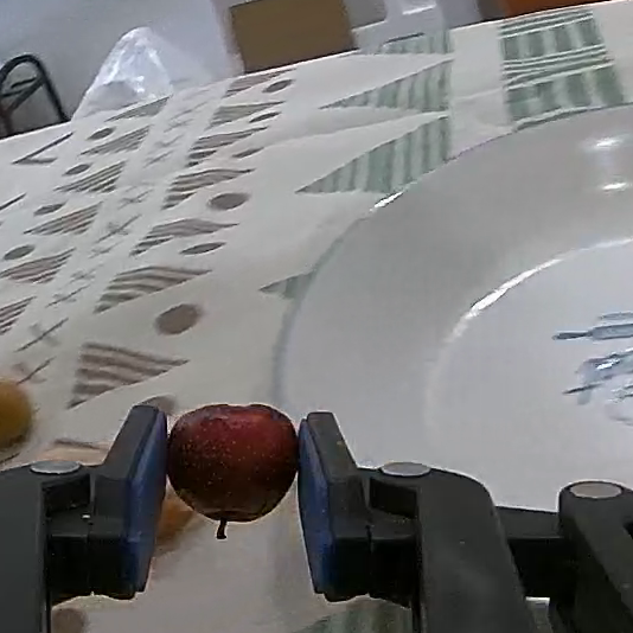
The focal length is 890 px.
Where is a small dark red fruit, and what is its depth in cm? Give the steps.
Position in the image: (232, 460)
Endpoints: (232, 404), (232, 522)
Apparent size = 522 - 404 = 118 px
Real size ≈ 1.7 cm
Distance from the camera = focal length × real size / apparent size = 890 × 1.7 / 118 = 12.8 cm
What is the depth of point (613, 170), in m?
0.29
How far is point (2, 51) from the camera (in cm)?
204.5
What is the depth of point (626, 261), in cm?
27.2
